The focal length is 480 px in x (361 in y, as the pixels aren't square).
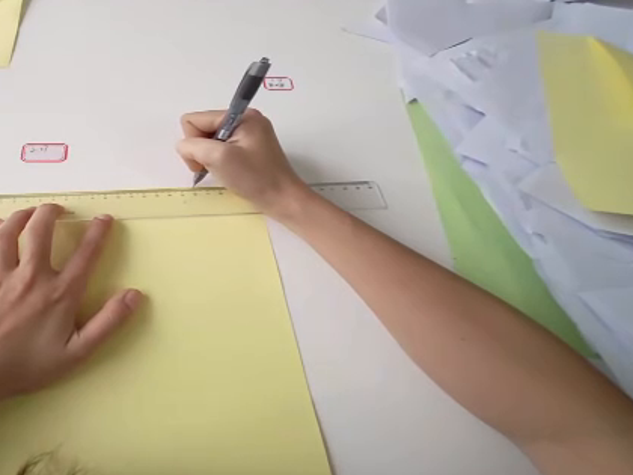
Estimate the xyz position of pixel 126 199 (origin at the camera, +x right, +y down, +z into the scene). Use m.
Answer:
(-0.140, -0.036, 0.342)

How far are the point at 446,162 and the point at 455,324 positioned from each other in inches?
7.69

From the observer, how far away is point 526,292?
41.9 cm

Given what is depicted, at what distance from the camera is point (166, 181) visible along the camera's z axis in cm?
36.1

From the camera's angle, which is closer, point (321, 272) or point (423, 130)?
point (321, 272)

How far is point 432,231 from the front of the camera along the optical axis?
1.382 feet

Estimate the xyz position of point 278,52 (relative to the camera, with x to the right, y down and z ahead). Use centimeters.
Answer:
(-3.3, -24.2, 46.3)

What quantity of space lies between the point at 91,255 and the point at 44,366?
0.09m

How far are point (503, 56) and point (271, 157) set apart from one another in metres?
0.32

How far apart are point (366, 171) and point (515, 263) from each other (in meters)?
0.13

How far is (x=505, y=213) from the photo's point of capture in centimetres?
43.3

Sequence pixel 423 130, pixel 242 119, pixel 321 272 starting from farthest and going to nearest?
pixel 423 130 → pixel 321 272 → pixel 242 119

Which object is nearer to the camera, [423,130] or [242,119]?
[242,119]

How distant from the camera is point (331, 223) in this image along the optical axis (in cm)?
33.6

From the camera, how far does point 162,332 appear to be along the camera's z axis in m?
0.31

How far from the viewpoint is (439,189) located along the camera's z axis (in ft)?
1.44

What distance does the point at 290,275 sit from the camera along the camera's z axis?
1.186ft

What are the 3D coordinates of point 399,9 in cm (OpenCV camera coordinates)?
(8.6, -31.7, 52.5)

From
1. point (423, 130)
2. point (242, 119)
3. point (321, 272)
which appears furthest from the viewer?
point (423, 130)

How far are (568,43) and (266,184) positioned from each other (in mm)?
409

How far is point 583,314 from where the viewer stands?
1.350 ft

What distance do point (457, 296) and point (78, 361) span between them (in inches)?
8.92
